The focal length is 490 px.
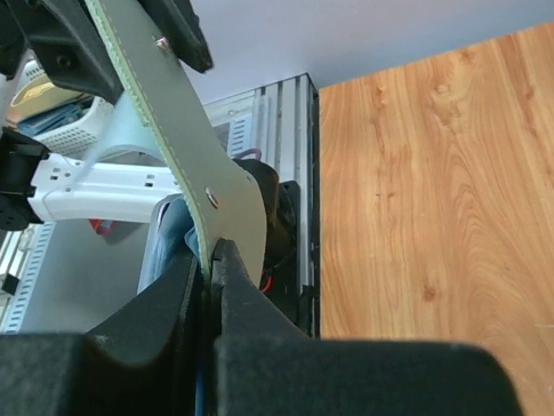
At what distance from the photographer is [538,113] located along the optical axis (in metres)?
0.57

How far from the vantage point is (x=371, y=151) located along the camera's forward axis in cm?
64.0

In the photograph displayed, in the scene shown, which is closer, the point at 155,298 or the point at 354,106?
the point at 155,298

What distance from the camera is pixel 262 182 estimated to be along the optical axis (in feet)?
1.65

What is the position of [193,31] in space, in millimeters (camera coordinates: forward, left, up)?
(183, 32, 68)

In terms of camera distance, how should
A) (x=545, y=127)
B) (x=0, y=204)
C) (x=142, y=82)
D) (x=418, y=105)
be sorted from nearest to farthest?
(x=142, y=82) < (x=0, y=204) < (x=545, y=127) < (x=418, y=105)

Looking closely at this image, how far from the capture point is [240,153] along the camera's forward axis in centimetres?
73.7

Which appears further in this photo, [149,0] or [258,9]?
[258,9]

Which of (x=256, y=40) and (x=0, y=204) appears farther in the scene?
(x=256, y=40)

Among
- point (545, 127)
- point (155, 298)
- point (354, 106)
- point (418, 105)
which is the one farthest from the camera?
point (354, 106)

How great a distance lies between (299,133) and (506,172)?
27.5 cm

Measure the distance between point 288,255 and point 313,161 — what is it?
0.15 metres

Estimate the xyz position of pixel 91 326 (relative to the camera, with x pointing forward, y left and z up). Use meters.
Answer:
(0.665, 0.256, -0.164)

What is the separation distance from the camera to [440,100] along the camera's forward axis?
0.64m

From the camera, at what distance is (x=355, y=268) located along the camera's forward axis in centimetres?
56.1

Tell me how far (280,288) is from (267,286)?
0.01 m

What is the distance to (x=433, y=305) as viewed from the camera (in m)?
0.51

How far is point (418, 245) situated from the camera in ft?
1.79

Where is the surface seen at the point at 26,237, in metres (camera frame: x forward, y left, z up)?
(0.838, 0.445, -0.052)

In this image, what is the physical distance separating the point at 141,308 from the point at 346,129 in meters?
0.61

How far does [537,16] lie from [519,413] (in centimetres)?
77.0

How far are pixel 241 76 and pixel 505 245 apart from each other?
0.46 m

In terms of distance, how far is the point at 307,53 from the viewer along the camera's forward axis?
739 millimetres
